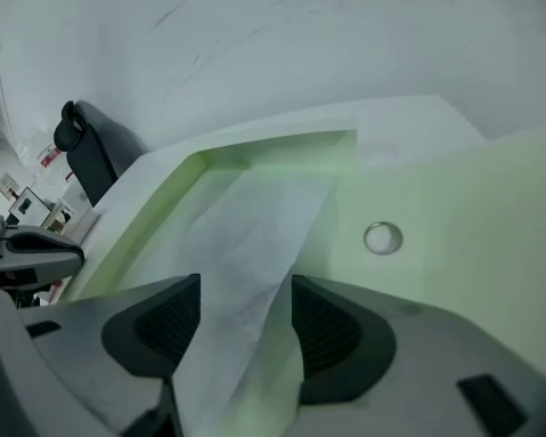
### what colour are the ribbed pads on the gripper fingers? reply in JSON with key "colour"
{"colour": "black"}

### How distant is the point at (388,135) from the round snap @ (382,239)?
0.157 metres

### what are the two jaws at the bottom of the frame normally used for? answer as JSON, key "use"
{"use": "gripping and picking up objects"}

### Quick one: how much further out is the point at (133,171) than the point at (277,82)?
0.137 metres

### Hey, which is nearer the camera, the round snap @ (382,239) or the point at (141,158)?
The round snap @ (382,239)

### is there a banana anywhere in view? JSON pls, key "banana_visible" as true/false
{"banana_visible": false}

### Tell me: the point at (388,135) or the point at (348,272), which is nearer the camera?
The point at (348,272)

